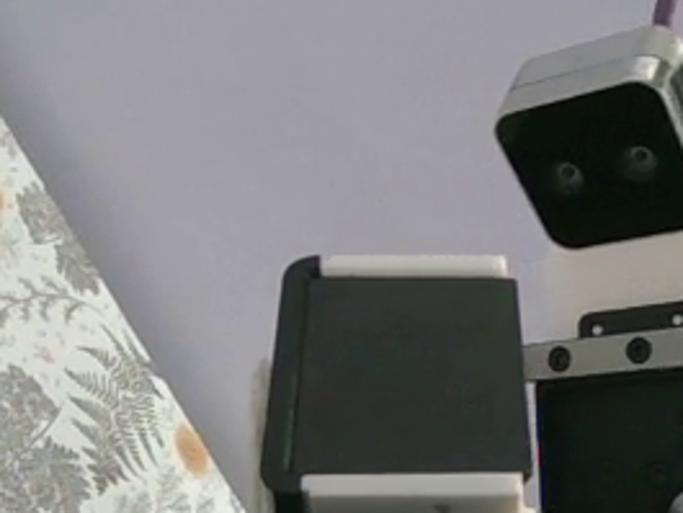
The camera sees the spot at (65, 387) at a depth of 74.1cm.
The spot at (140, 377) appears at a camera distance of 83.2cm.
The distance from the camera to the spot at (282, 253) is 84.9cm.
From the lens, the spot at (295, 189) is about 83.3cm away.
The spot at (192, 14) lies at roughly 81.4cm from the camera.
